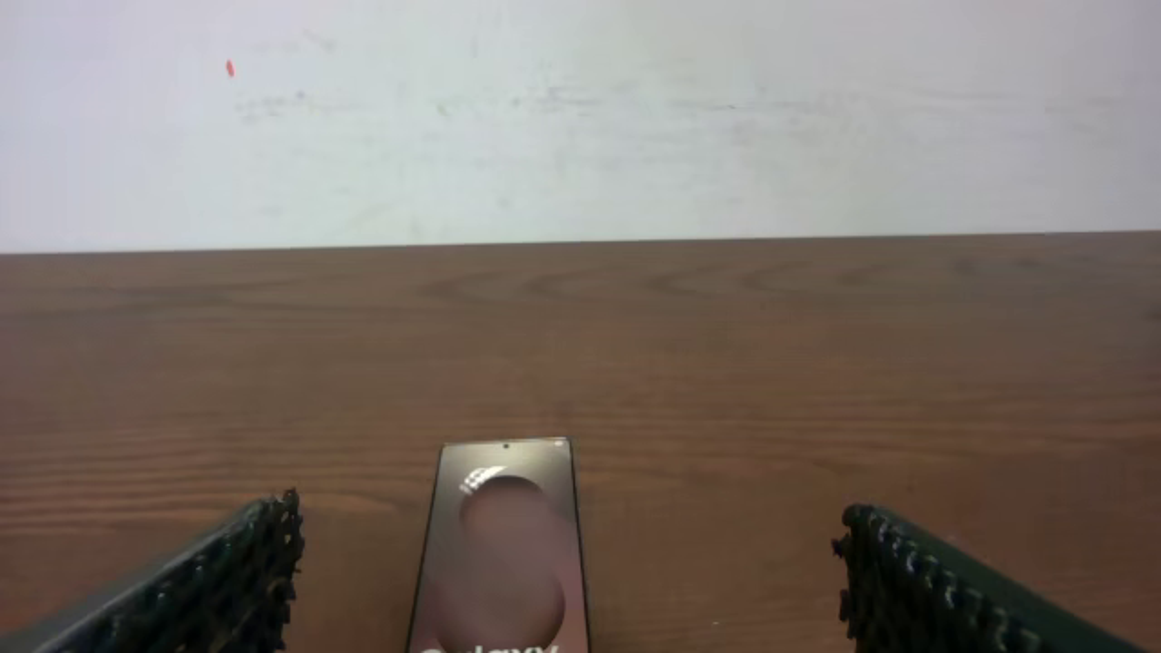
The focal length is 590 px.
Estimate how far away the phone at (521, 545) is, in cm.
29.5
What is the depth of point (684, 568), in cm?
28.9
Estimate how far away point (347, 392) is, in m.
0.393
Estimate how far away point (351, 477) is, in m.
0.329
